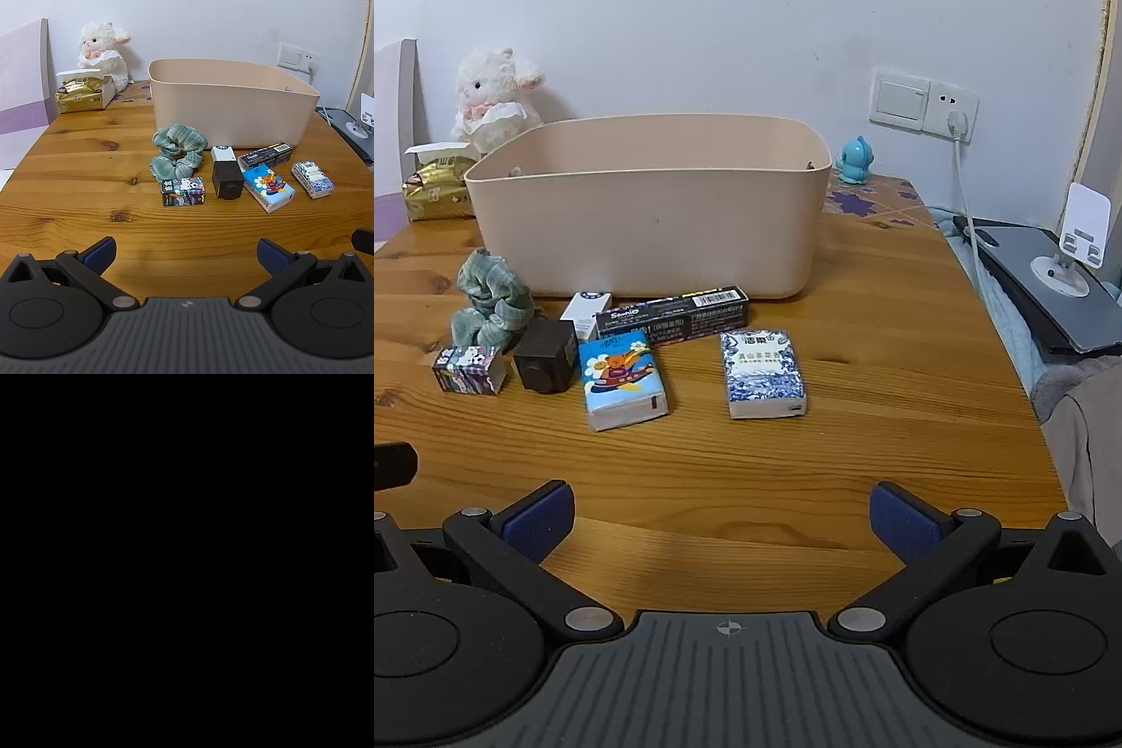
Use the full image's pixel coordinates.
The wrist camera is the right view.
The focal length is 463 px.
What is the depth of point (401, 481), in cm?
15.9
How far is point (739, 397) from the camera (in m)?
0.28
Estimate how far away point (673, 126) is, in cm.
44.3
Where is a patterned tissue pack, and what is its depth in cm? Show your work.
Location: (762, 373)
Edges: (725, 379), (798, 370)
Size in the image = √((798 - 725)² + (379 - 370)²) = 74 px
Real size ≈ 4.8 cm
Distance from the camera = focal length × real size / size in the image = 463 × 4.8 / 74 = 30.0 cm
